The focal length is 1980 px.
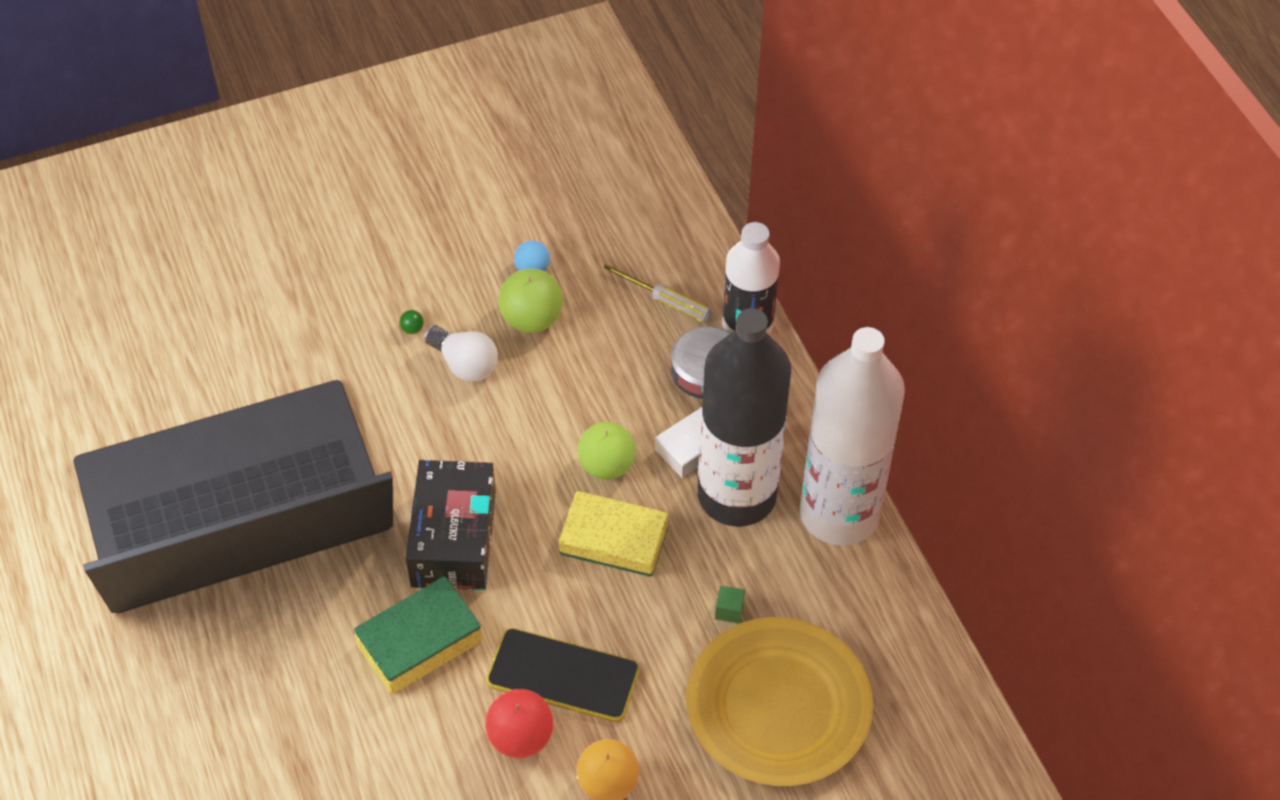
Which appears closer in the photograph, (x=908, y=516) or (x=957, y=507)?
(x=957, y=507)

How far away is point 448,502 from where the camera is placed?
209.9cm

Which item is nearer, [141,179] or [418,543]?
[418,543]

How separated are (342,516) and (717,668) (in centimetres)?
41.7

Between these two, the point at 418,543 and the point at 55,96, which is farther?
the point at 55,96

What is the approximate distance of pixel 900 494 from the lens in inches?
112.92

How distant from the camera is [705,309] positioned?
7.561 feet

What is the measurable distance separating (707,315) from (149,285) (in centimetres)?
66.3

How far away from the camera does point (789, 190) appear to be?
291.3 centimetres

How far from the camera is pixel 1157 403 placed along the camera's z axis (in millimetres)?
2039

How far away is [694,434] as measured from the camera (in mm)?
2194

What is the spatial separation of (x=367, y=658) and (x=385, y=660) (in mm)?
39

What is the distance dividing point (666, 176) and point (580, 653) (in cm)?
67.6

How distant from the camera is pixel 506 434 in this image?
2.224 m

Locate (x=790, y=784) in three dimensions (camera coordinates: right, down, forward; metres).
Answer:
(0.150, 0.382, 1.963)

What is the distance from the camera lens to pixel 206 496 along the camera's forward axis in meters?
2.159

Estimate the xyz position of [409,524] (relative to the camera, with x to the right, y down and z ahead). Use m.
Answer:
(-0.251, 0.136, 2.155)
